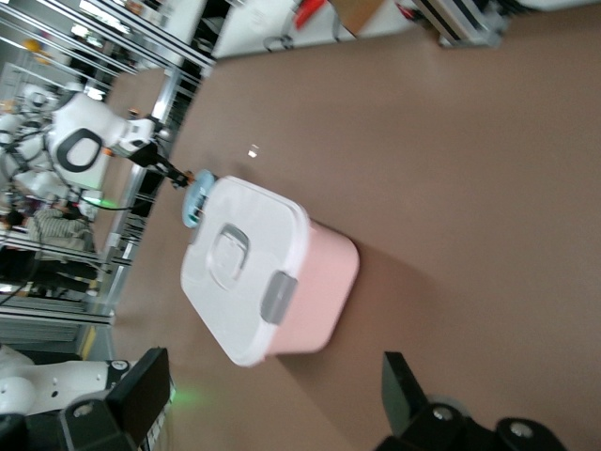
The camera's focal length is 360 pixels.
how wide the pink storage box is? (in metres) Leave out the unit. 0.23
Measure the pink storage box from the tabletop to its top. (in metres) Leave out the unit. 0.15
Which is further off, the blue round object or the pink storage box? blue round object
